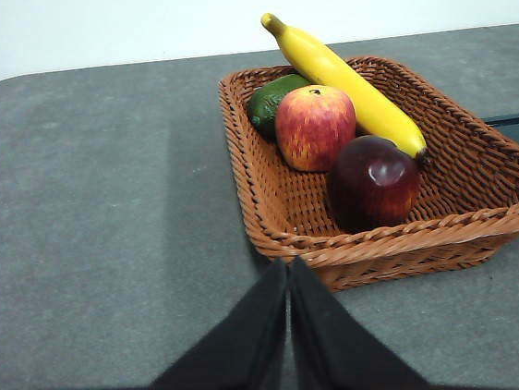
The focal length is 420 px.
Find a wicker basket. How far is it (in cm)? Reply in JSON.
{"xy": [488, 190], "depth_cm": 29.8}
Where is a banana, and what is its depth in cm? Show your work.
Position in the image: (313, 59)
Edges: (262, 16), (426, 157)
Apparent size = sqrt((426 - 262)**2 + (157 - 16)**2) = 216 px
Actual size ~ 19.6 cm
Depth = focal length * actual size / apparent size = 420 * 19.6 / 216 = 38.1 cm
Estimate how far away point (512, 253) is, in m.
0.29
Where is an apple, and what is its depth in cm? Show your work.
Position in the image: (315, 116)
Edges: (315, 85), (315, 171)
Apparent size = 171 - 85 = 86 px
Actual size ~ 7.3 cm
Depth = focal length * actual size / apparent size = 420 * 7.3 / 86 = 35.7 cm
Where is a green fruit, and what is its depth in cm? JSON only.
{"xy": [264, 103], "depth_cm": 39.4}
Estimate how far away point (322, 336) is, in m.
0.08
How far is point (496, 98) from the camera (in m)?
0.52
